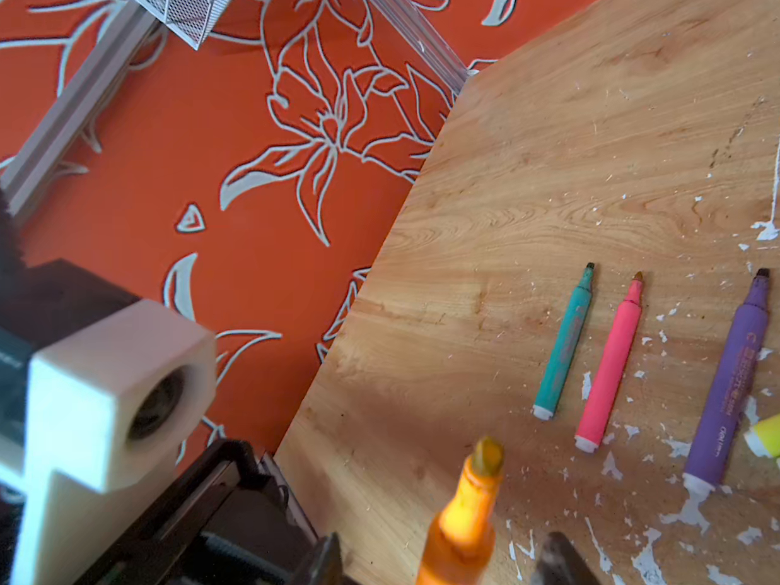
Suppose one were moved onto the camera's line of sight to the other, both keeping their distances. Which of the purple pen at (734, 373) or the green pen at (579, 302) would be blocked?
the green pen
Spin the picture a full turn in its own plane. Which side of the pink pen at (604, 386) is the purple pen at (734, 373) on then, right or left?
right
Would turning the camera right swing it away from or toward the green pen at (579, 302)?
toward
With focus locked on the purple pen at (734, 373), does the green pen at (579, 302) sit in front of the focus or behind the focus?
behind the focus
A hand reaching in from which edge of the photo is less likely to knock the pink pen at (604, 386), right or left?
left
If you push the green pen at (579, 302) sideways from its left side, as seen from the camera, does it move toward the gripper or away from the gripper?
away from the gripper
